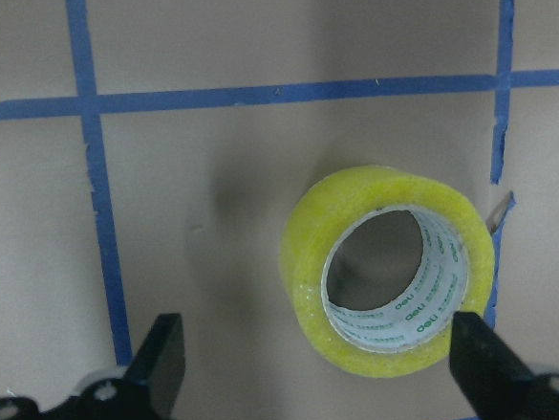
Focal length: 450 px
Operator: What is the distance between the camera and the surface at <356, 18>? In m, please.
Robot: Approximately 0.246m.
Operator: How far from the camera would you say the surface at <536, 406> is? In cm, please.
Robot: Approximately 9.2cm.
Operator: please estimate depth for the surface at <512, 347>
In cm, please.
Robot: Approximately 30.9cm.
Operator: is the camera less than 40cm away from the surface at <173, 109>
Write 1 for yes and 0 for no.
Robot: 1
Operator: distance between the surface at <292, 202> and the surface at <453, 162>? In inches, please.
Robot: Approximately 4.0in.
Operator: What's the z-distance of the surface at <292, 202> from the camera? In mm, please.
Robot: Approximately 263mm.
